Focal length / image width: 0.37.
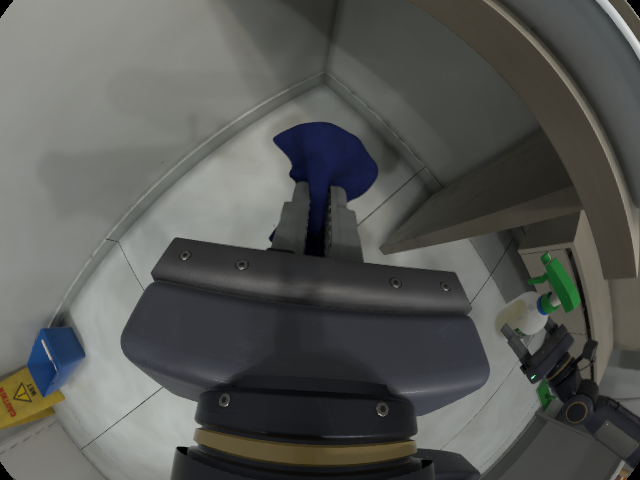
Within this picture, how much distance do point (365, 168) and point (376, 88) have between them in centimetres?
79.7

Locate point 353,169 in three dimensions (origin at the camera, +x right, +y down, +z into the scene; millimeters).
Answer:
(23, -49, 157)

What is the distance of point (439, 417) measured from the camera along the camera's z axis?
2.584ft

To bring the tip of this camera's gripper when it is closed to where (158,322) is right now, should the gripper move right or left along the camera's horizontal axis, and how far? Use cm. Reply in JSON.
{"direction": "left", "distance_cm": 4.2}

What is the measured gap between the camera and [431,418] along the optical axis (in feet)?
2.57

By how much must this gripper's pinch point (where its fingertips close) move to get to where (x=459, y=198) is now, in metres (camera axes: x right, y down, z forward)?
(0.363, -0.078, 0.368)

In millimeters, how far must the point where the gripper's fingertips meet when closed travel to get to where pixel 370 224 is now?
732

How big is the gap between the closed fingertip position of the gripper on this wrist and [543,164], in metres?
0.39

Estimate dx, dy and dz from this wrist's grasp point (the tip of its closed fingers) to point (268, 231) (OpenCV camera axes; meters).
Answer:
(-0.184, 0.000, 0.665)

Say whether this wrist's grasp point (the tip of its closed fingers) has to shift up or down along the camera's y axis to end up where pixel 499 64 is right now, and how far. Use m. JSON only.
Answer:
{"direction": "up", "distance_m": 0.079}

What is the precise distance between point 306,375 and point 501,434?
6.037 feet

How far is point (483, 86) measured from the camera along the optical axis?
0.41m

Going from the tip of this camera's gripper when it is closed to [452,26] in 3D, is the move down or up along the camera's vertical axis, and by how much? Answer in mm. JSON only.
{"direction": "up", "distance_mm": 109}

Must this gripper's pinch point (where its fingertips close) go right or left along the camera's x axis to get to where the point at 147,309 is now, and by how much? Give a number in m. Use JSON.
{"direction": "left", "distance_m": 0.047}

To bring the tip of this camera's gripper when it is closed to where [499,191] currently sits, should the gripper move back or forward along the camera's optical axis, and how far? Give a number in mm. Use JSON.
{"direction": "forward", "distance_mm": 176}

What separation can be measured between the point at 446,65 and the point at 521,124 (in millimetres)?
258

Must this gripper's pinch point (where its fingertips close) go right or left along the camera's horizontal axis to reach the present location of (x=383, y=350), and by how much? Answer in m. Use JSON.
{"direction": "right", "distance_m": 0.017}

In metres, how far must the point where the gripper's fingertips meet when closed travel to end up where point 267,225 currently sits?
0.69

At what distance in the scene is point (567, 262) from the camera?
0.39 meters

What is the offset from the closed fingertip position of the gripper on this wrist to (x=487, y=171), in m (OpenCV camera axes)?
(0.452, -0.155, 0.341)
